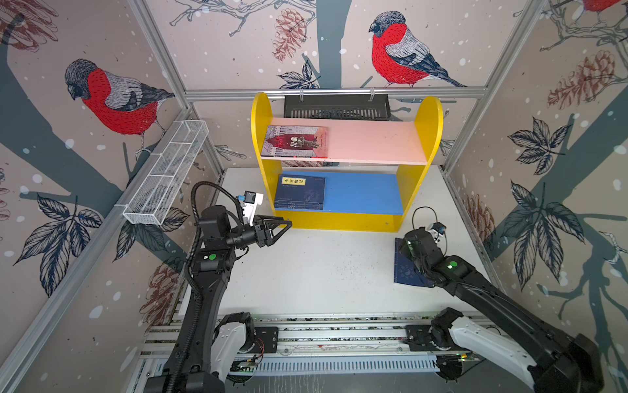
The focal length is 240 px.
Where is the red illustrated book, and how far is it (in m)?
(280, 140), 0.733 m
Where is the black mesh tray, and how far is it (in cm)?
(314, 107), 96.8 cm
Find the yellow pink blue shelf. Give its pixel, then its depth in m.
(372, 169), 1.214 m
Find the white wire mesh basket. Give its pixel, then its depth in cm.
(153, 201), 71.3 cm
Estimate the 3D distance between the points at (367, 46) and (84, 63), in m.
0.815
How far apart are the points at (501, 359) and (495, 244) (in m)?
0.526
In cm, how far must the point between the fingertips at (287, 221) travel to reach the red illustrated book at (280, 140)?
24.8
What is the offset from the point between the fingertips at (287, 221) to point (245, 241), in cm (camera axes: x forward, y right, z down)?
-7.5, -9.8, 4.0
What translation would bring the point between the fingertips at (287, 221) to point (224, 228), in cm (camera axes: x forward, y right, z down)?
-11.4, -13.6, 0.0
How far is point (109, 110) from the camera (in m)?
0.641
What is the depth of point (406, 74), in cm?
91.5
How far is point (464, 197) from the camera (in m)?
1.115
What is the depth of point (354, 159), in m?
0.695
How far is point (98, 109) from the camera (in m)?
0.612
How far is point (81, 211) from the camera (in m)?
0.567
